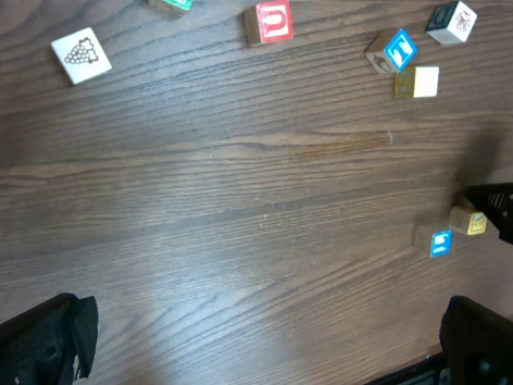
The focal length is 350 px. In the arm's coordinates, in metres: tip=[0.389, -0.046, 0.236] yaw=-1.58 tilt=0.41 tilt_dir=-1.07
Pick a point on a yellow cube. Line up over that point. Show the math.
Yellow cube: pixel (416, 84)
Where the gripper would land: (154, 160)
Error right in the image ≈ 0.258 m
Error up in the image ≈ 0.072 m
Image right, in the arm's axes = (cos(yaw), sin(yaw)) = (cos(-1.58), sin(-1.58)) = (-0.009, -1.000)
Image up, in the arm's axes = (-sin(yaw), cos(yaw)) = (1.000, -0.009)
Move = error right * image right + error up * image up = 0.258 * (-0.009, -1.000) + 0.072 * (1.000, -0.009) = (0.070, -0.259) m
New position = tip + move = (0.389, -0.046) + (0.070, -0.259) = (0.459, -0.305) m
Distance to move = sqrt(0.070^2 + (-0.259)^2) = 0.268 m
Already lined up (within 0.02 m)? 0.268 >= 0.02, so no
